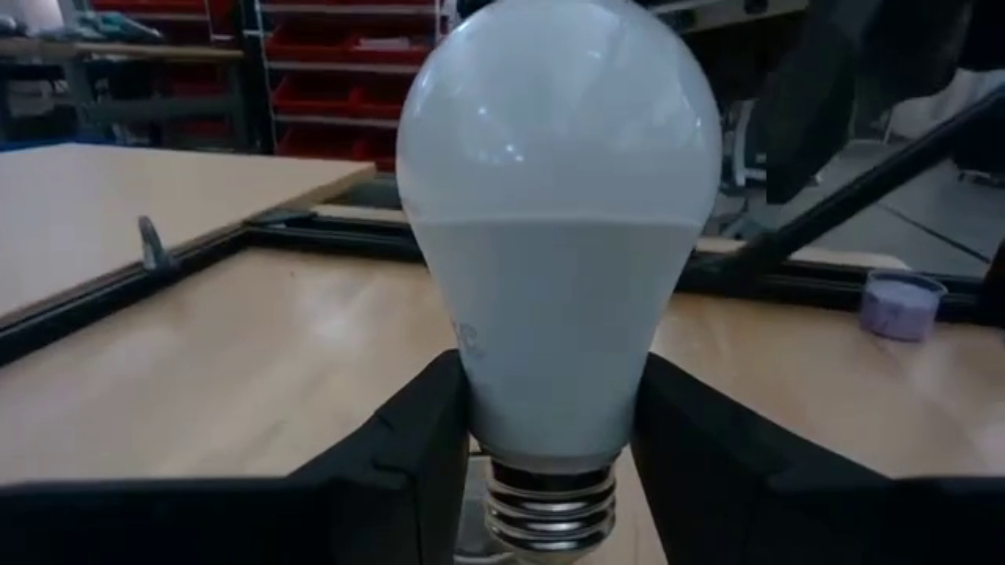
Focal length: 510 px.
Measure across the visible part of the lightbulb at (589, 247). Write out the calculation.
Actual span ~ 4.5 cm
Opposite edges: (423, 247), (691, 247)
Apparent span = 691 - 423 = 268 px
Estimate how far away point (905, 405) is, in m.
0.324
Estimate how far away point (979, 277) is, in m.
0.453
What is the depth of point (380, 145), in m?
3.210
